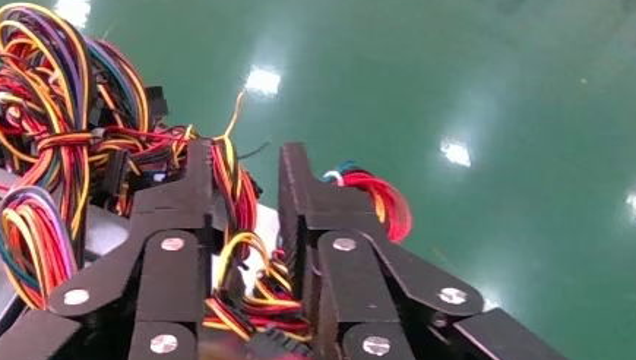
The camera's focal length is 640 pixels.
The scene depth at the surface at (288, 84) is 197 cm.
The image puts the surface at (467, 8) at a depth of 260 cm.
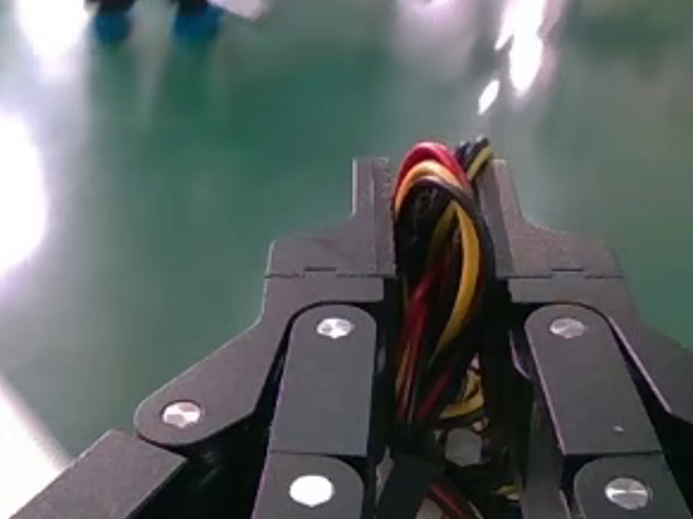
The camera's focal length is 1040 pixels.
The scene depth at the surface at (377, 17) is 357 cm.
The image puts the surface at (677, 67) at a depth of 323 cm.
